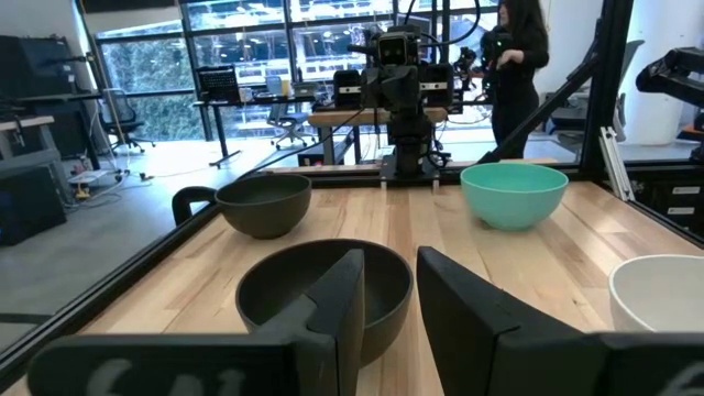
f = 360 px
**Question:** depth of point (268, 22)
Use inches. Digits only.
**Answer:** 182

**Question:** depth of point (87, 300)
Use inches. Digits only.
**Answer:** 16

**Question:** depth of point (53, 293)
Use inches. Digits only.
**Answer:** 85

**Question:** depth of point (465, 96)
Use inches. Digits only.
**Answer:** 91

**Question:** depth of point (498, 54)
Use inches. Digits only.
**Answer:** 85

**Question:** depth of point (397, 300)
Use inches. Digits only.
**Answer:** 13

